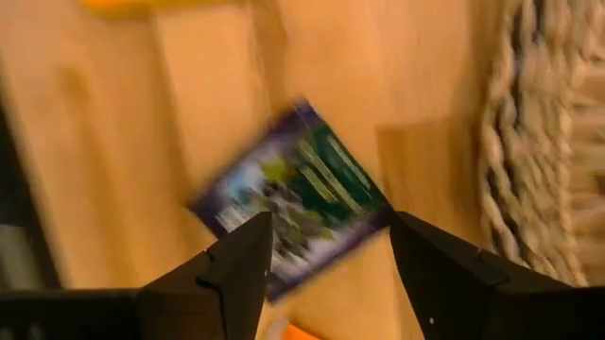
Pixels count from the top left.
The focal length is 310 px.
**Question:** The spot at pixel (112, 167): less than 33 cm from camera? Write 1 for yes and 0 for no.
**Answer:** 1

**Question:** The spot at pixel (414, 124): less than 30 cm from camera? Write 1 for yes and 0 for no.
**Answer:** 1

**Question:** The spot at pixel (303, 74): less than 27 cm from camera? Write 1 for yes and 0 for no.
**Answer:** 1

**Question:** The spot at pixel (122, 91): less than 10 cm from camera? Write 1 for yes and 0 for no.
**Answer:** 0

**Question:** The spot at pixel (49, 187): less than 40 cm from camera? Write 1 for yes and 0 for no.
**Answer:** 1

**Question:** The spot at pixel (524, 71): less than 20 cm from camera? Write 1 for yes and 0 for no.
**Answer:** 1

